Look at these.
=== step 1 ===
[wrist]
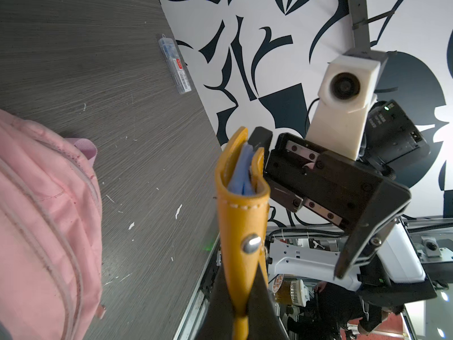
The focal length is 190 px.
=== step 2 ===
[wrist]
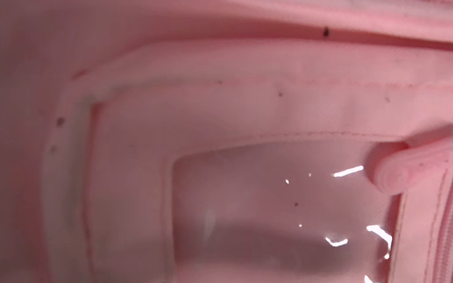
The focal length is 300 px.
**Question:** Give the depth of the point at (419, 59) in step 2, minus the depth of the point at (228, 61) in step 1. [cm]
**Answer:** -48.7

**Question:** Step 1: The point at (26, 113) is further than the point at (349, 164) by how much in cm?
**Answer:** 10.2

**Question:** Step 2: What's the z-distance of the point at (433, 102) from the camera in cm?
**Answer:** 8.3

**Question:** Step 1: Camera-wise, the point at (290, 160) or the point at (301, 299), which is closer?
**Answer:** point at (290, 160)

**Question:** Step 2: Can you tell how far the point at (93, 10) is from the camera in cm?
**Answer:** 7.8

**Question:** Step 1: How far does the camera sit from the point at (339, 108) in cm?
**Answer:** 13.5

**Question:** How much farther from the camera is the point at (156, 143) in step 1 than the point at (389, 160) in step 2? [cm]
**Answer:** 32.4

